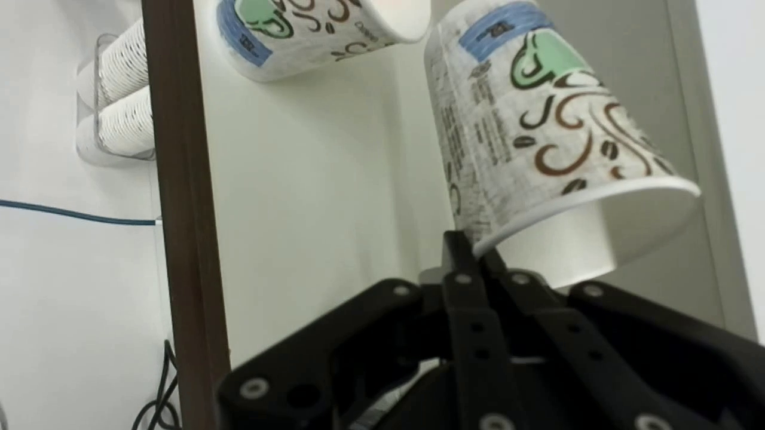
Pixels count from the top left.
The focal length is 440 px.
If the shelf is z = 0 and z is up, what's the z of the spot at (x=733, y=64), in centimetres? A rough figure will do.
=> 26 centimetres.
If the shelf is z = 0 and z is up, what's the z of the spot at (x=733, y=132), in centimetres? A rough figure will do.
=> 26 centimetres.
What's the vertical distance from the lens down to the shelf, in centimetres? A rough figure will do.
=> 23 centimetres.
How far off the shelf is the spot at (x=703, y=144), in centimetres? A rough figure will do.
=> 24 centimetres.
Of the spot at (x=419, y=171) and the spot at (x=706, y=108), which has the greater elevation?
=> The spot at (x=706, y=108).
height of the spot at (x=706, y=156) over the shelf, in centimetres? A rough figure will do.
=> 24 centimetres.
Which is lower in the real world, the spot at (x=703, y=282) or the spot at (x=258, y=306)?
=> The spot at (x=258, y=306).
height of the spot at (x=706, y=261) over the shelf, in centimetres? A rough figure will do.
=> 22 centimetres.
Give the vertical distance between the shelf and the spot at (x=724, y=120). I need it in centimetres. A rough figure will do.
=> 25 centimetres.
